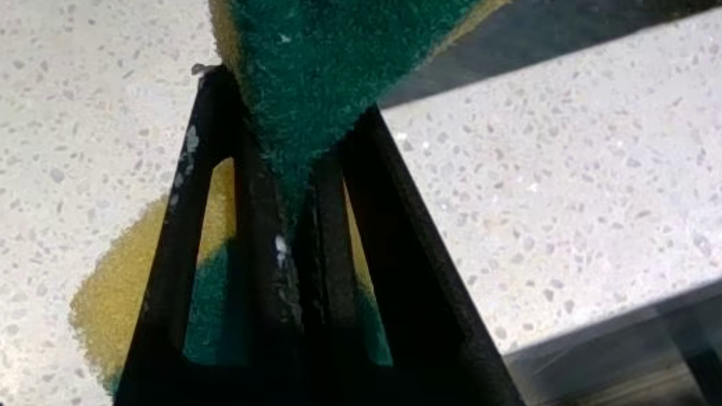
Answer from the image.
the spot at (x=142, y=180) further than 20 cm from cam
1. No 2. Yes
2. Yes
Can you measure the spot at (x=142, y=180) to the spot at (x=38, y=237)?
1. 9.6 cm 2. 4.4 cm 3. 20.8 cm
2. 4.4 cm
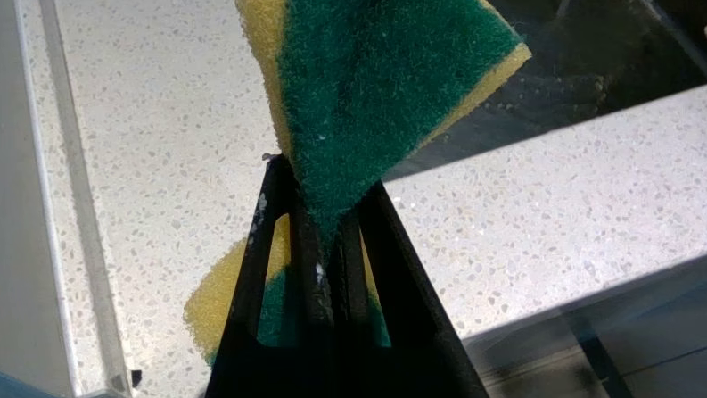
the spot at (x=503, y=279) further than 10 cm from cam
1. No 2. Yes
2. Yes
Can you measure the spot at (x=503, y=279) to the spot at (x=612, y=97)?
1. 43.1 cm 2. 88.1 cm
1. 43.1 cm
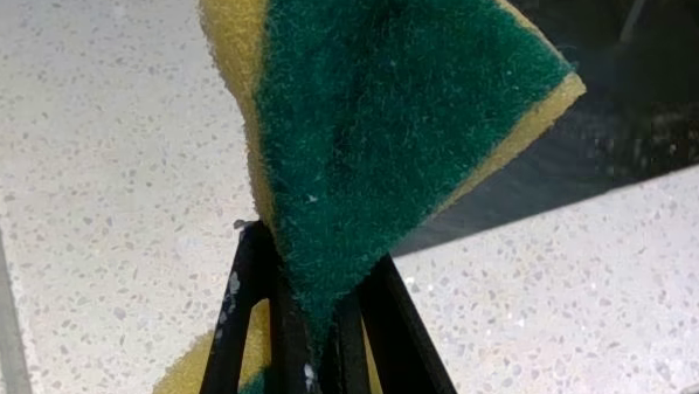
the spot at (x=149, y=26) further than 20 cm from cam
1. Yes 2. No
1. Yes
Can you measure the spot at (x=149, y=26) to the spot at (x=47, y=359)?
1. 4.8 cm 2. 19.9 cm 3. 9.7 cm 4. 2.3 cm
2. 19.9 cm
